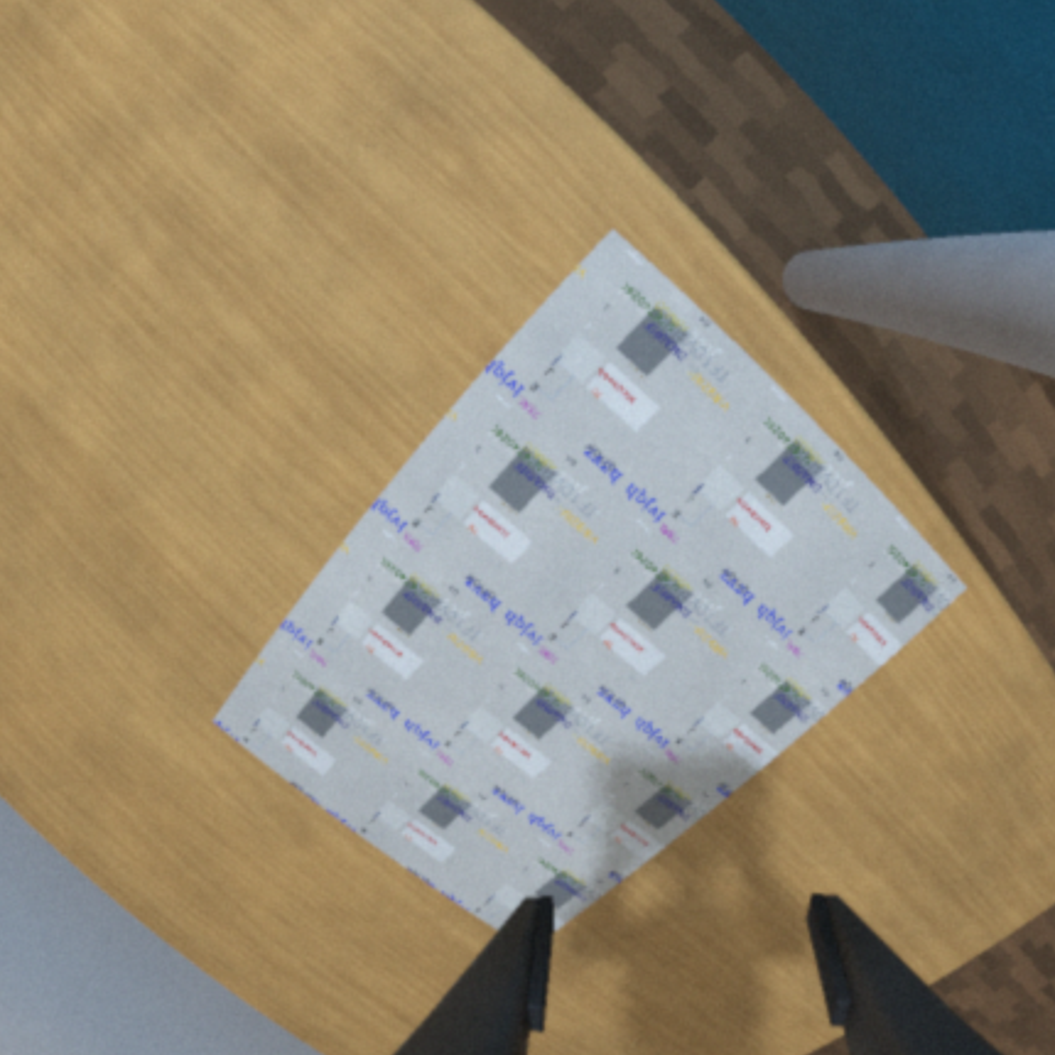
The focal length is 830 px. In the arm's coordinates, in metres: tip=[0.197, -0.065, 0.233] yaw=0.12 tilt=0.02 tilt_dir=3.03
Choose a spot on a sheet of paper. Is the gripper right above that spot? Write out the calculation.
Sheet of paper: pixel (585, 604)
Spot straight below the gripper: (661, 528)
Gap right in the image: about -0.032 m
Gap up in the image: about -0.033 m
Image right, in the arm's axes = (cos(yaw), sin(yaw)) = (cos(0.12), sin(0.12)) = (0.993, 0.120)
Image up, in the arm's axes = (-sin(yaw), cos(yaw)) = (-0.120, 0.993)
Move = gap right * image right + gap up * image up = -0.032 * (0.993, 0.120) + (-0.033) * (-0.120, 0.993) = (-0.028, -0.037) m
New position = tip + move = (0.197, -0.065) + (-0.028, -0.037) = (0.169, -0.102) m
Distance to move = sqrt((-0.028)^2 + (-0.037)^2) = 0.046 m
Lined up (within 0.02 m)? 0.046 >= 0.02, so no
